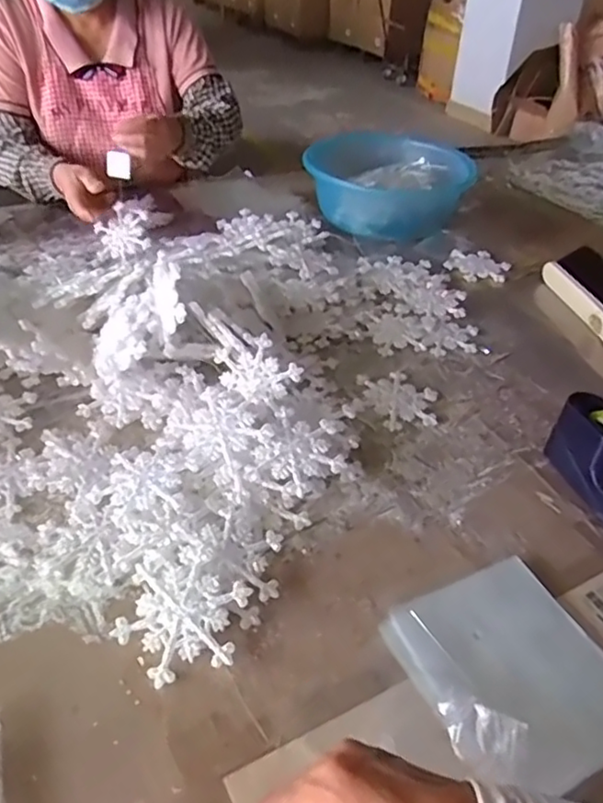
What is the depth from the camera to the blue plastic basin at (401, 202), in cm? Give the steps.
Edges: (302, 155), (474, 182)
True size parallel to the image plane ≈ 33.0 cm
Size in the image = √((474 - 302)² + (182 - 155)²) = 174 px
Focal length ≈ 620 px
Depth = focal length × true size / size in the image = 620 × 33.0 / 174 = 117.6 cm
